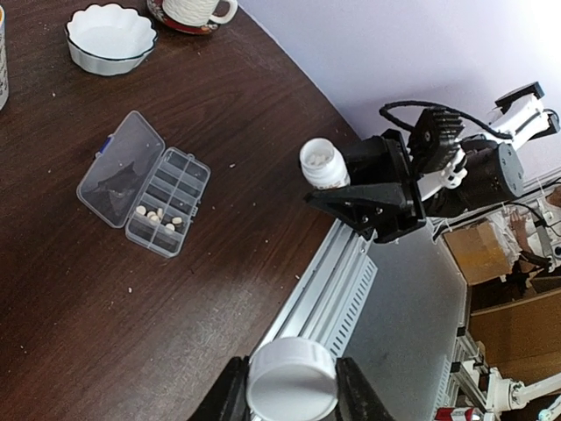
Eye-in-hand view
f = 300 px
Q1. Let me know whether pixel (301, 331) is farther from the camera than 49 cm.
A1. No

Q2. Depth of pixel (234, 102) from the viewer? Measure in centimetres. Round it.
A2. 46 cm

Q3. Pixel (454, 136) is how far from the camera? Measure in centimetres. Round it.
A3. 18 cm

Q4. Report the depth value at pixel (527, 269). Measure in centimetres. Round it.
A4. 108 cm

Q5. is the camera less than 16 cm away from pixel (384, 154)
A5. No

